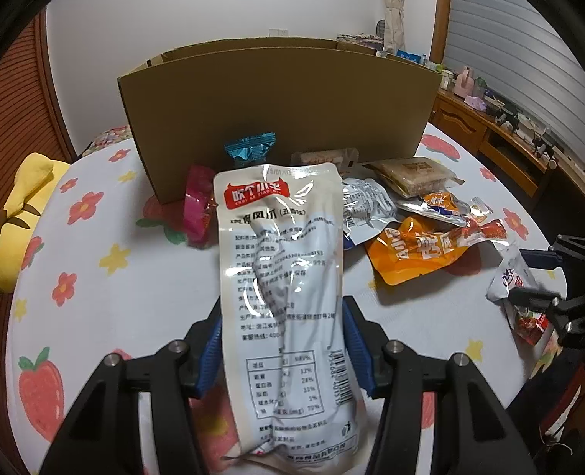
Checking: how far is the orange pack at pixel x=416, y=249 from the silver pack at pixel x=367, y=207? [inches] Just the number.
1.9
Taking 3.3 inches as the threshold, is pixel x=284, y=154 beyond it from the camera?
yes
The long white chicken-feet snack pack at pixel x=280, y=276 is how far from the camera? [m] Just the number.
0.095
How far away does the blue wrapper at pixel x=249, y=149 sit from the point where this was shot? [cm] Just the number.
16.0
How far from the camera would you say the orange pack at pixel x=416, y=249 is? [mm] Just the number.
149
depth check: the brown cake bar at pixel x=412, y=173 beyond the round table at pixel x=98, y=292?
yes
